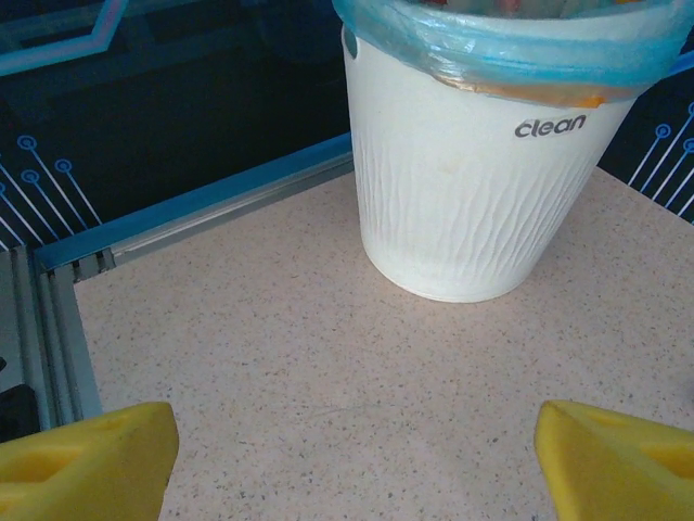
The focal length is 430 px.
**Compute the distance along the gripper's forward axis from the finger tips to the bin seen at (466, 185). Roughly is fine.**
~26 centimeters

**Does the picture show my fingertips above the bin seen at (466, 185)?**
No

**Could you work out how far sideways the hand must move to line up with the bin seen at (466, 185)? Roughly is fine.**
Right by 9 centimeters

